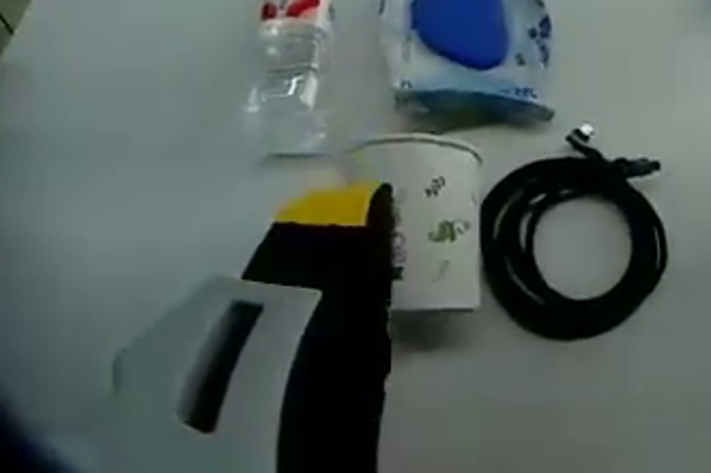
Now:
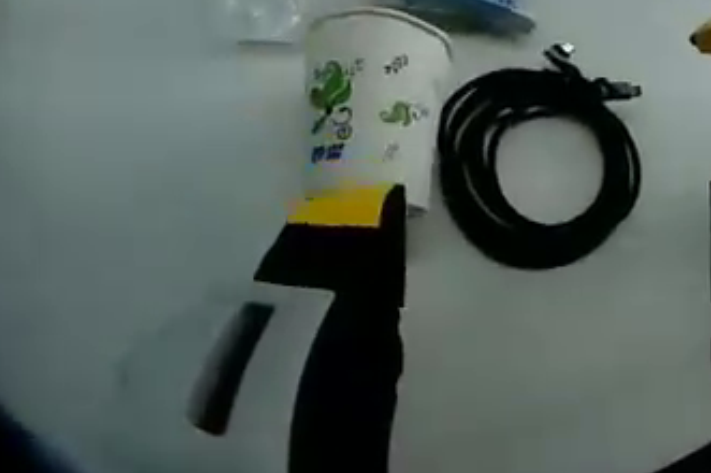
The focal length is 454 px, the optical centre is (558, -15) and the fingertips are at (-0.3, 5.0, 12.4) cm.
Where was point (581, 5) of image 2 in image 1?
[595, 81]
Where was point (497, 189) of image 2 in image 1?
[536, 272]
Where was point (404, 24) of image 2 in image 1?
[435, 146]
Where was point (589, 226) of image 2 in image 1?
[621, 298]
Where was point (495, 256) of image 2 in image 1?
[537, 331]
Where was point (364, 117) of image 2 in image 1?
[415, 239]
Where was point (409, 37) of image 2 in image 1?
[441, 157]
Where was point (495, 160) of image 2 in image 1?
[532, 245]
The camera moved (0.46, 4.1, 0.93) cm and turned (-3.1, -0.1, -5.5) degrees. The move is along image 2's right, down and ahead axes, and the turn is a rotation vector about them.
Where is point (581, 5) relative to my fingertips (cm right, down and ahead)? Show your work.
In image 1: (595, 81)
Lens distortion: small
With the camera's turn undone = (595, 81) rotated by (3.1, 0.1, 5.5) degrees = (587, 59)
Shift in y = 59 - 5 = 54 px
Pixels from centre = 59 - (-15) = 74 px
Depth = (focal length * move down - pixels from centre * move ahead) / shift = (454 * 4.1 - 74 * 0.93) / 54 = (1861.4 - 68.82) / 54 = 1792.58 / 54 = 33.2 cm
Right of the camera = (x - centre x) * depth / focal length = (581 - 558) * 33.2 / 454 = 1.7 cm
Down from the camera = (y - centre y) * depth / focal length = (5 - (-15)) * 33.2 / 454 = 1.5 cm
From the fingertips = (right, down, depth) - fingertips = (1.7, 1.5, 33.2) - (-0.3, 5.0, 12.4) = (2.0, -3.5, 20.8) cm
Between the fingers? no
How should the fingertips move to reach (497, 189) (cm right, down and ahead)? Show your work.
In image 1: (536, 272)
Lens distortion: too large to triangulate
Depth by eye ≈ 19.9 cm
Right of the camera ≈ -2.9 cm
Down from the camera ≈ 9.7 cm
From the fingertips = (right, down, depth) - fingertips = (-2.9, 9.7, 19.9) - (-0.3, 5.0, 12.4) = (-2.6, 4.7, 7.5) cm
Between the fingers? no
